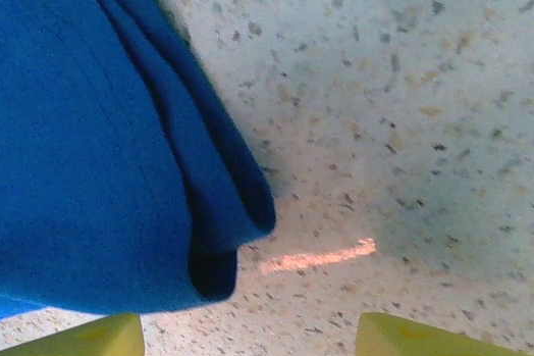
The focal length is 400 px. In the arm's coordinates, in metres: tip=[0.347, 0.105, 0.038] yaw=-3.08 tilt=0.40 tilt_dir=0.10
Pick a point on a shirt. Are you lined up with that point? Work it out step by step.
Shirt: pixel (38, 118)
Where the gripper would land: (286, 260)
Error right in the image ≈ -0.076 m
Error up in the image ≈ 0.037 m
Image right, in the arm's axes = (cos(yaw), sin(yaw)) = (cos(-3.08), sin(-3.08)) = (-0.998, -0.062)
Image up, in the arm's axes = (-sin(yaw), cos(yaw)) = (0.062, -0.998)
Move = error right × image right + error up × image up = -0.076 × (-0.998, -0.062) + 0.037 × (0.062, -0.998) = (0.078, -0.032) m
Goal = tip + move = (0.347, 0.105) + (0.078, -0.032) = (0.425, 0.073) m
Distance to move = √(0.078² + (-0.032)²) = 0.084 m
Lined up (within 0.02 m)? 0.084 ≥ 0.02, so no
